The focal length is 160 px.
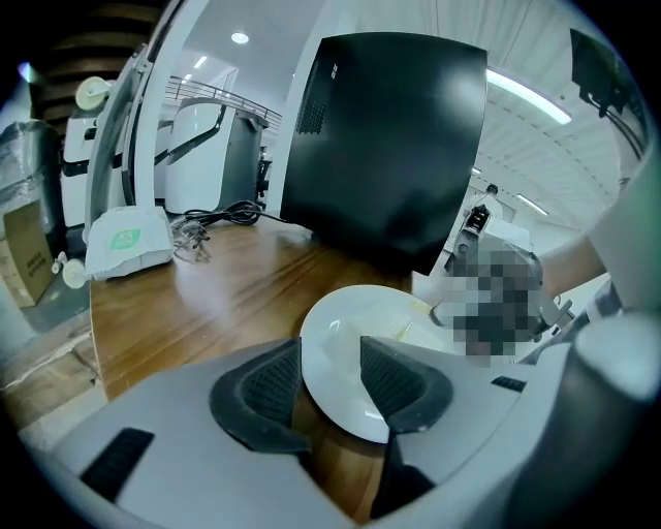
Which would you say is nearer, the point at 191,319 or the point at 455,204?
the point at 191,319

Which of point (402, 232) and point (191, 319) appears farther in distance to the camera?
point (402, 232)

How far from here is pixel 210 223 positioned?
0.945 feet

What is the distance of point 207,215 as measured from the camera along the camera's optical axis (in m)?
0.279

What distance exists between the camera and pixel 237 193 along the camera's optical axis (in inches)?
44.50

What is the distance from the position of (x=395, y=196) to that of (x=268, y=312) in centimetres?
27.1

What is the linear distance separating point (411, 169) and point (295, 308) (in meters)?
0.286

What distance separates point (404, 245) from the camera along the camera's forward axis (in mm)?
278

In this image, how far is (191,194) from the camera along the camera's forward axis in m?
0.829

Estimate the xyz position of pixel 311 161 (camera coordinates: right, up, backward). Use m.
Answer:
(-0.041, 0.223, -0.303)

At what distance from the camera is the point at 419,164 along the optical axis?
0.725 ft

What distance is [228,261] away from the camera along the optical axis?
20.5 cm

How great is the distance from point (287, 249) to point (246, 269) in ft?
0.319

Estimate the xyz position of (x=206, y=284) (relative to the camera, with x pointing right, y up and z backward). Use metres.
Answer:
(-0.147, -0.024, -0.156)

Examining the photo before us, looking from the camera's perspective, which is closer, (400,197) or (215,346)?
(215,346)

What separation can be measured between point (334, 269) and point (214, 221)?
0.940 feet

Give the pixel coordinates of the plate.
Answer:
(336, 353)

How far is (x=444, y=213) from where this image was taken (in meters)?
0.228
